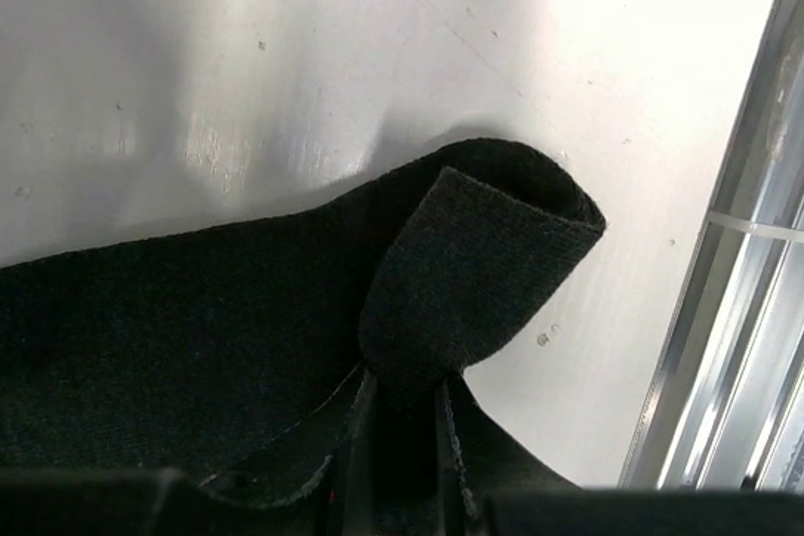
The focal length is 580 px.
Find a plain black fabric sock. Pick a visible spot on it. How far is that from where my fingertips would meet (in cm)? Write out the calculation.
Where the fingertips would meet: at (411, 372), depth ≈ 14.9 cm
Plain black fabric sock: at (185, 351), depth ≈ 14.2 cm
Ahead = object depth - fingertip depth = 14.2 - 14.9 = -0.7 cm
Right of the fingertips ≈ -5.5 cm
Down from the fingertips ≈ -0.6 cm
Distance = √(ahead² + right² + down²) = √((-0.7)² + (-5.5)² + (-0.6)²) = 5.6 cm
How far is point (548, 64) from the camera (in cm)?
15.3
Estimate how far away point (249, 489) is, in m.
0.069
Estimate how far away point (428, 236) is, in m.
0.133
